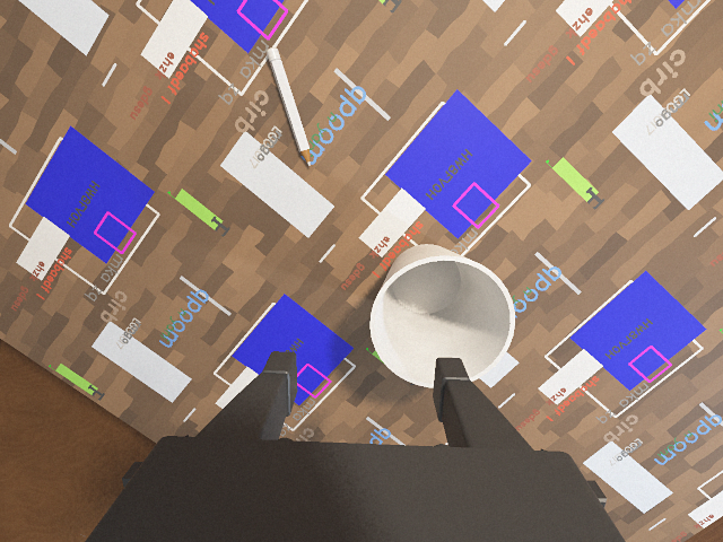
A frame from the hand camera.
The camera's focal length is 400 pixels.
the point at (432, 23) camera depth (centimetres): 28.8
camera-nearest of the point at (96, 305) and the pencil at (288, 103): pencil at (288, 103)
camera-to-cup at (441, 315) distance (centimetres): 33.9
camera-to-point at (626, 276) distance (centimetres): 33.4
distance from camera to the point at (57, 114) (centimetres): 31.7
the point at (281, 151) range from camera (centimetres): 31.8
